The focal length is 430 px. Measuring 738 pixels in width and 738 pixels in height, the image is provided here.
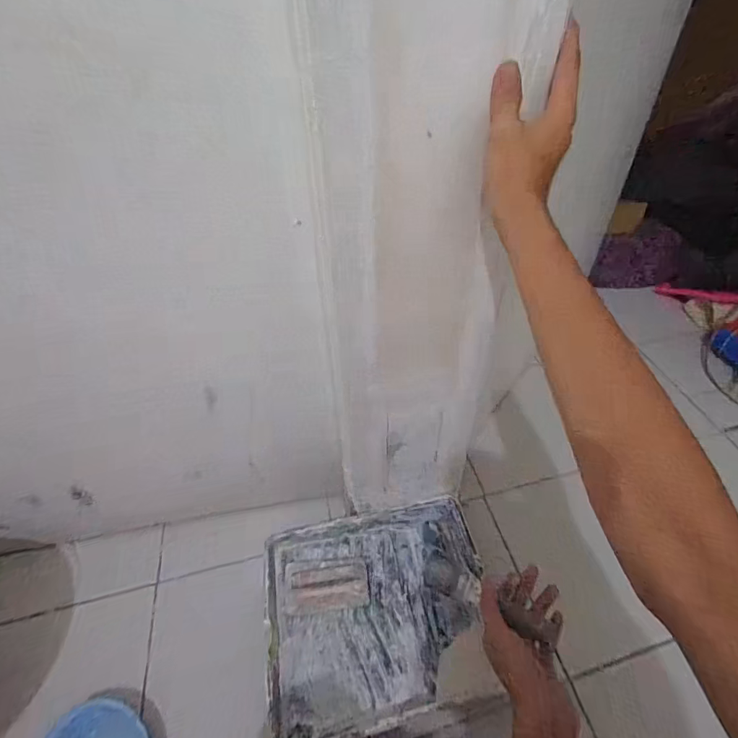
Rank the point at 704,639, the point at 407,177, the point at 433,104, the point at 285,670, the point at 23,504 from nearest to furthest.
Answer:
the point at 704,639
the point at 433,104
the point at 407,177
the point at 285,670
the point at 23,504

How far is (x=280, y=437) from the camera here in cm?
70.2

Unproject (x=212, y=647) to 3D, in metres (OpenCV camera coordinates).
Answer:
(-0.237, 0.421, 0.710)

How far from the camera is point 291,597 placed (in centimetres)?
69.7

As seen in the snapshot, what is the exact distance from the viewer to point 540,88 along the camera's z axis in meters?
0.321

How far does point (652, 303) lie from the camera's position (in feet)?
4.164

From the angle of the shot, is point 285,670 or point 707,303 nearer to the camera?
point 285,670

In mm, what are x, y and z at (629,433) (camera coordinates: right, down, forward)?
(174, 42, 278)

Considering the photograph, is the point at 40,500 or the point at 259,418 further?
the point at 40,500

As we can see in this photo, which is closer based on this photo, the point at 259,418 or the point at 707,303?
the point at 259,418

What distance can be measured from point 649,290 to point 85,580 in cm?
156.9

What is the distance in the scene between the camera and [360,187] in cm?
35.8

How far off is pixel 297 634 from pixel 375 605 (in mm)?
122

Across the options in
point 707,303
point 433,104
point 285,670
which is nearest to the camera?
point 433,104

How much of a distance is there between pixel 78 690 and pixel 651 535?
2.896 feet

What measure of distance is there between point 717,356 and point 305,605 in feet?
3.798

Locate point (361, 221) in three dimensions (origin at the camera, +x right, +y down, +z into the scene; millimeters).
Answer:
(-6, -135, 379)

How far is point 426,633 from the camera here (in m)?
0.700

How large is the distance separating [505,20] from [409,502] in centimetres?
69.7

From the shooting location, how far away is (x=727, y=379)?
1.055 metres

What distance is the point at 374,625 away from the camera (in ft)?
2.279

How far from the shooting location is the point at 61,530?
0.813 metres

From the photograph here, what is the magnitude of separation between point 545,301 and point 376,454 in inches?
16.27
